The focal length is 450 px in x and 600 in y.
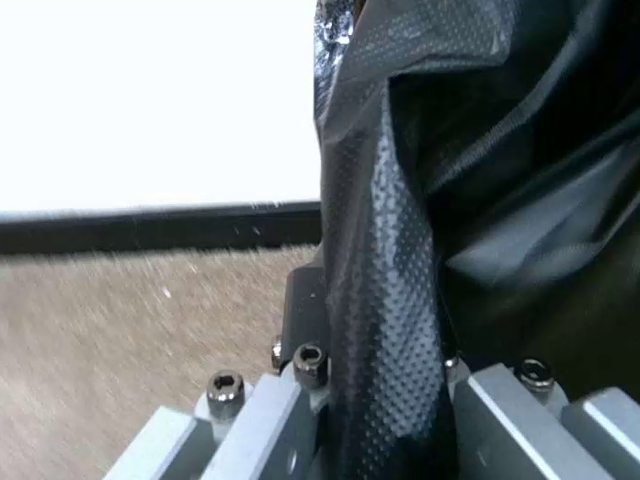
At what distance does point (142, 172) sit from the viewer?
1.667 feet

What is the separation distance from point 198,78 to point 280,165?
0.400 feet

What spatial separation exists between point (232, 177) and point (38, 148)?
0.679ft

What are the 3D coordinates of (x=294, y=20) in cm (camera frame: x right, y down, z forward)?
(-2.5, -15.9, 42.7)

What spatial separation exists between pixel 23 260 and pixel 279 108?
0.355 metres

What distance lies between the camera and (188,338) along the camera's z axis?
1.691 feet

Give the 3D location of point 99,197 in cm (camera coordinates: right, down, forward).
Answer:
(-25.7, -3.7, 51.8)

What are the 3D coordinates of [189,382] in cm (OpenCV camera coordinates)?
(-14.1, 11.6, 48.8)

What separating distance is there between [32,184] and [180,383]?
0.238m

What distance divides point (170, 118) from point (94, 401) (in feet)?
0.783

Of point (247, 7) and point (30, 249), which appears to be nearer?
point (247, 7)

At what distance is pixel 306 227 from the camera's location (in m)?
0.572

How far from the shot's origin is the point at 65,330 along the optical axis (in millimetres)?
515

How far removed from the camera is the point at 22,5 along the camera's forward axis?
39.2cm

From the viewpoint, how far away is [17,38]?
1.338 feet

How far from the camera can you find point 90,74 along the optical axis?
0.435 m

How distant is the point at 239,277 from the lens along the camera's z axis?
563 mm

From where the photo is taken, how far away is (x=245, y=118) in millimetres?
483

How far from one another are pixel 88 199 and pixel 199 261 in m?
0.140

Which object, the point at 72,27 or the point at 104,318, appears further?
the point at 104,318

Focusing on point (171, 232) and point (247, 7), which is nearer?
point (247, 7)
